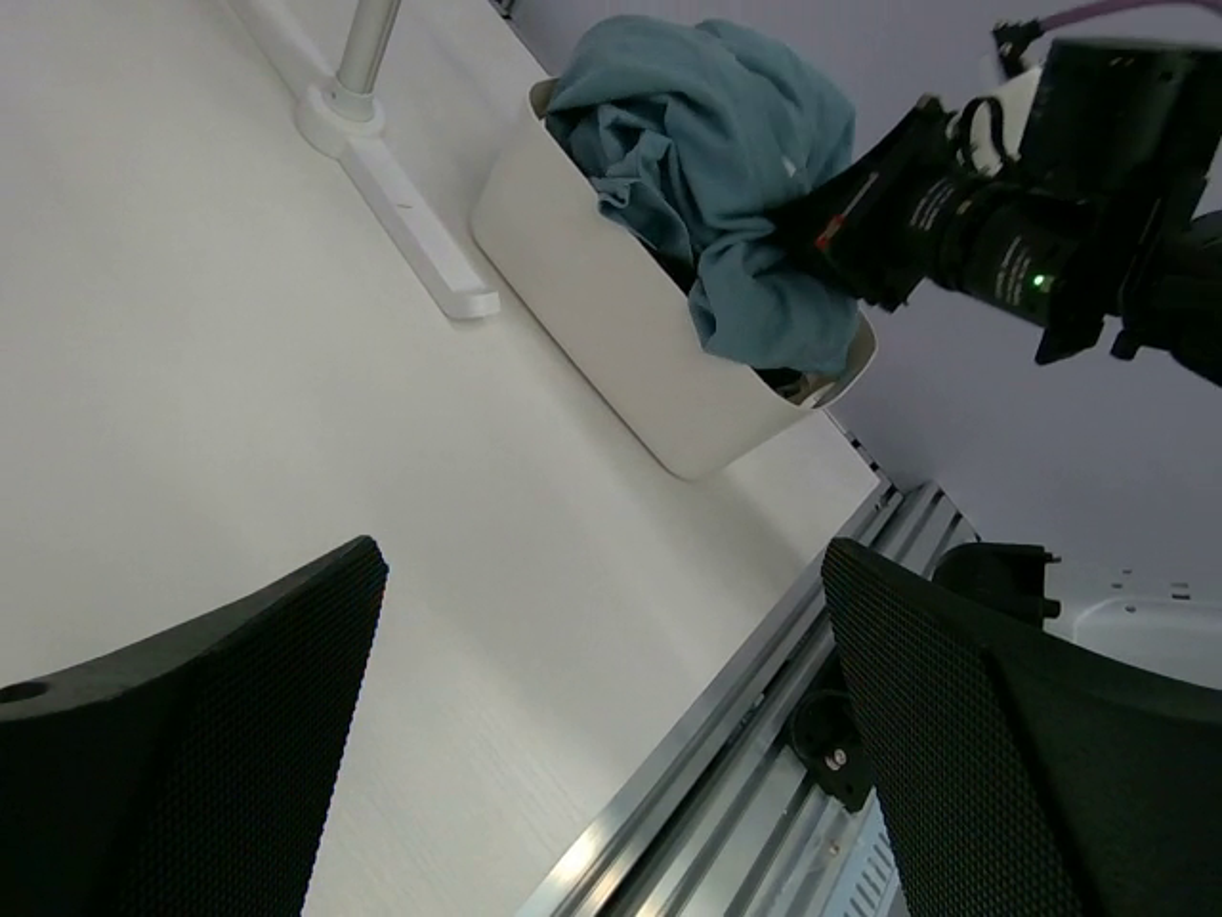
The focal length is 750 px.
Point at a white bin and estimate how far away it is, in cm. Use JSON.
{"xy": [600, 295], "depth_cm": 49.4}
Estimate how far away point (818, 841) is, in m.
0.443
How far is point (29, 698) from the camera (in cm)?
7.4
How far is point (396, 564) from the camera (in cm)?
38.4
